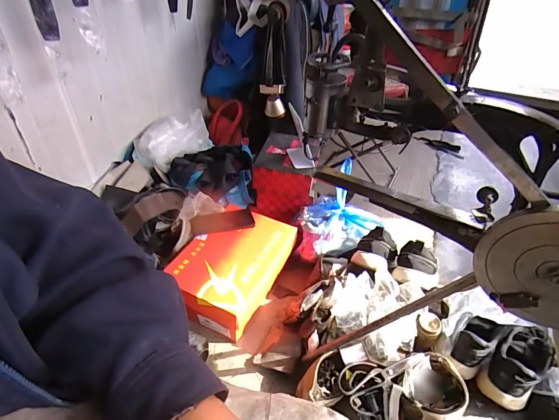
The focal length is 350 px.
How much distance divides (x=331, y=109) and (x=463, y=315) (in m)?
0.52

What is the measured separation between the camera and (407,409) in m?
0.64

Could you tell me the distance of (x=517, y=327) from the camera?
69.5 centimetres

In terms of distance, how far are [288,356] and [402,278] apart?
0.29 m

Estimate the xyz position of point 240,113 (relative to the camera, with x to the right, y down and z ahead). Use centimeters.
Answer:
(-12.8, -31.6, 113.9)

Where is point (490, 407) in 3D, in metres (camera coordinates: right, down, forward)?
(0.405, 0.380, 0.680)

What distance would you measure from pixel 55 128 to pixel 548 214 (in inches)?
35.45

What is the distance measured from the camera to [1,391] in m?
0.21

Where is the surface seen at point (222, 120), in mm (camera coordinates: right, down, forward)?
(-195, -304, 1179)

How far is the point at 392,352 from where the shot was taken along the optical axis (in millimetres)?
681

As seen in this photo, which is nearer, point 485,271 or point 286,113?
point 485,271

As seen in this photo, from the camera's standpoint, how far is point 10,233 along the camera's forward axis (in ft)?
0.79

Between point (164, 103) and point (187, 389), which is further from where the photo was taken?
point (164, 103)

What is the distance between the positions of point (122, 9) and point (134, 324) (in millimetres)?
782

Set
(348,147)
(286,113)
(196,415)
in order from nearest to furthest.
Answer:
(196,415) → (286,113) → (348,147)

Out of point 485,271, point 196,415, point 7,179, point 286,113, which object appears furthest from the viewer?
point 286,113

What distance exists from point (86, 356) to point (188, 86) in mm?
1065

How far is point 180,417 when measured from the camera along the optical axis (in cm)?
21.1

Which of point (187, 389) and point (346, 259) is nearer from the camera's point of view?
point (187, 389)

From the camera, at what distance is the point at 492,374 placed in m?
0.68

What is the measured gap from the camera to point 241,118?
3.754 ft

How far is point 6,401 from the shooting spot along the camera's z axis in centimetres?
21.7

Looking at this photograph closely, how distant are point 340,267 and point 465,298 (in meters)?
0.28
